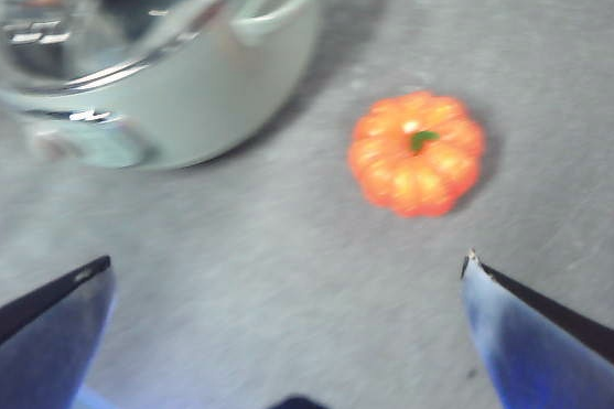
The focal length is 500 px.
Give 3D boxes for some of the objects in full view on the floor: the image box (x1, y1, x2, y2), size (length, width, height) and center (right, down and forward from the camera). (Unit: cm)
1. orange pumpkin: [348, 90, 485, 216], [7.9, 7.4, 5.2], [7.1, -2.9, 33.0] cm

